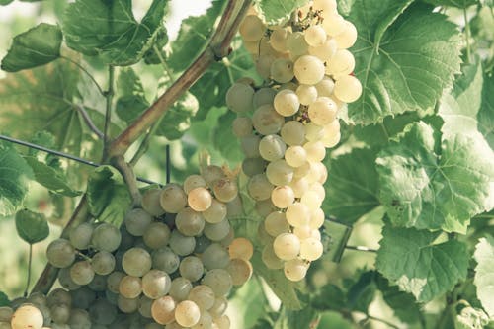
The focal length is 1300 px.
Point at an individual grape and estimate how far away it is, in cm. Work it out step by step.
Pixel: (218, 282)
Endpoints: (205, 273), (229, 289)
Span in the image = sqrt((229 - 205)^2 + (289 - 273)^2) = 29 px
Actual span ≈ 1.5 cm
Depth = focal length * actual span / span in the image = 1300 * 1.5 / 29 = 67.2 cm
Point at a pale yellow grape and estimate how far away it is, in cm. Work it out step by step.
Pixel: (308, 69)
Endpoints: (294, 64), (323, 76)
Span in the image = sqrt((323 - 294)^2 + (76 - 64)^2) = 31 px
Actual span ≈ 1.6 cm
Depth = focal length * actual span / span in the image = 1300 * 1.6 / 31 = 67.1 cm
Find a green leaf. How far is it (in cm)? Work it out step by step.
Pixel: (421, 262)
Endpoints: (379, 249), (465, 276)
Span in the image = sqrt((465 - 379)^2 + (276 - 249)^2) = 90 px
Actual span ≈ 5.4 cm
Depth = focal length * actual span / span in the image = 1300 * 5.4 / 90 = 78.0 cm
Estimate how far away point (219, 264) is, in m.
0.688
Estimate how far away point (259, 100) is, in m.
0.685
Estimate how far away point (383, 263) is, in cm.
77.8
